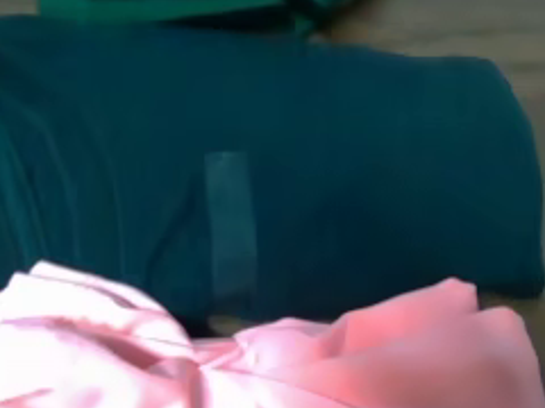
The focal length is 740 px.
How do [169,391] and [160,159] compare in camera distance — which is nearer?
[169,391]

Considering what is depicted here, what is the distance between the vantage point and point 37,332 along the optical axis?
0.555 feet

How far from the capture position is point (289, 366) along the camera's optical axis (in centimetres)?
18.4

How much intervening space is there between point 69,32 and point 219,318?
114 mm

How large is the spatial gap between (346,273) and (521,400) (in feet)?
0.21

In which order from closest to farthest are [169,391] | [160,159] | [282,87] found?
[169,391], [160,159], [282,87]

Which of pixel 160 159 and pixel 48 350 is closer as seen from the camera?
pixel 48 350

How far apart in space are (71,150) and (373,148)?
0.09 m

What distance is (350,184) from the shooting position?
0.759 ft

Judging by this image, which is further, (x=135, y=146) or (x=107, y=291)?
(x=135, y=146)

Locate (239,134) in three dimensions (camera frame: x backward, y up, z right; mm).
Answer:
(-237, 21, -10)

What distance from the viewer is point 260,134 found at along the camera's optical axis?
238 millimetres

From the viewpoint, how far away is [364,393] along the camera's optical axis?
0.575 feet

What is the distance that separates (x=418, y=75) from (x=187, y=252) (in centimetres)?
10.6

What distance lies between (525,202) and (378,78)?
0.215 ft

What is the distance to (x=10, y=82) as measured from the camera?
242 millimetres

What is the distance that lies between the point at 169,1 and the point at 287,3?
4.8cm

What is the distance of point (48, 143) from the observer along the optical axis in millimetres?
228

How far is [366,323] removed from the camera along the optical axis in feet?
0.64

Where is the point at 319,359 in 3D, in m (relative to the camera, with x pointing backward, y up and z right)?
(-0.188, -0.040, 0.012)

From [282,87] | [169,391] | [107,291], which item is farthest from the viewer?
[282,87]

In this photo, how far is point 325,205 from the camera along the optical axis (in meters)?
0.23

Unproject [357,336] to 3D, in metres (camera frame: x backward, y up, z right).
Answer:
(-0.192, -0.035, 0.023)
